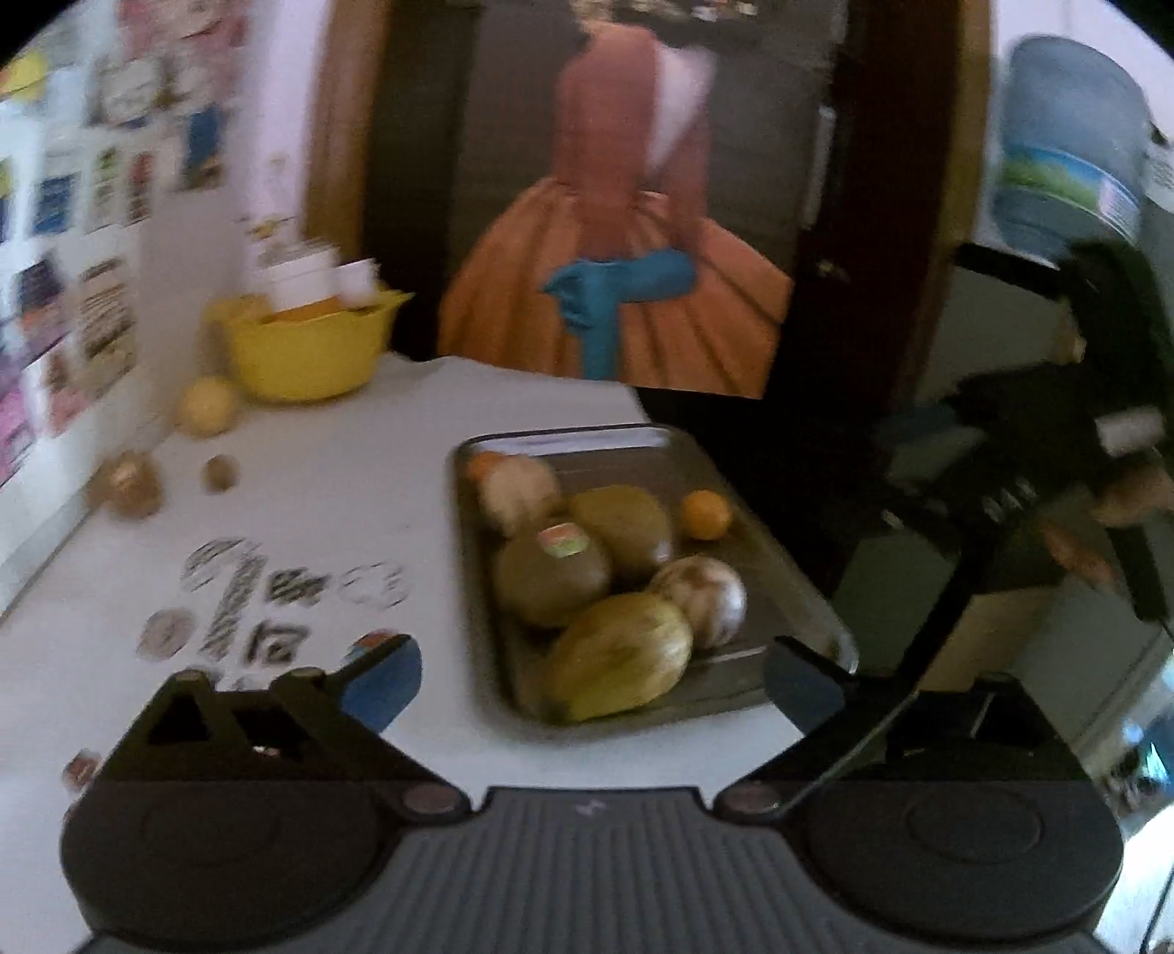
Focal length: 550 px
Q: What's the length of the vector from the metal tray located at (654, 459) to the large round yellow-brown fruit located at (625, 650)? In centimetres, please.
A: 26.8 centimeters
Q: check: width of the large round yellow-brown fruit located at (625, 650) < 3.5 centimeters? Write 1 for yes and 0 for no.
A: 0
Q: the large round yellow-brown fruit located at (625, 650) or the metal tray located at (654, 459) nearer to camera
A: The large round yellow-brown fruit
